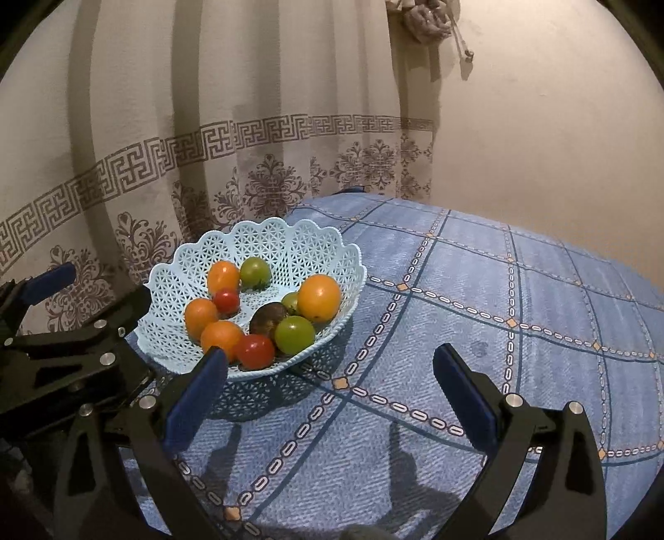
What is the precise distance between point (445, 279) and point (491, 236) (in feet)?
0.583

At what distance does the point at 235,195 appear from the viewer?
342mm

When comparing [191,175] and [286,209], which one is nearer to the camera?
[191,175]

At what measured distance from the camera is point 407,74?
761mm

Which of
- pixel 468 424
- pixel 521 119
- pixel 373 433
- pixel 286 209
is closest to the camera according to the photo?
pixel 468 424

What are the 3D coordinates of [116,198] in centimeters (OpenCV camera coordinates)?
(-23.5, -8.3, 20.0)

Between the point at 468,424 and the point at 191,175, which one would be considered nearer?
the point at 468,424

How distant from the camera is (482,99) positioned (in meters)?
0.706

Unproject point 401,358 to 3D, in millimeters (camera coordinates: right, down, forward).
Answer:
(59, 69, 197)

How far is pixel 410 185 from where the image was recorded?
1.036 meters

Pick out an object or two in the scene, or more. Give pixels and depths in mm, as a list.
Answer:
- pale blue lattice basket (290, 244): 297 mm

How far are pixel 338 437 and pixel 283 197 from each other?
415 mm

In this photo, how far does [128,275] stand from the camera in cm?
26.8

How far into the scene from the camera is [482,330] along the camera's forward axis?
212mm

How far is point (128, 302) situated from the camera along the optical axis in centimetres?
10.6

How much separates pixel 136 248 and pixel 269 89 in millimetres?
338

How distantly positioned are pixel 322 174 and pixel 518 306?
510 millimetres

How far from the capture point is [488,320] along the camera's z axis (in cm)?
22.0
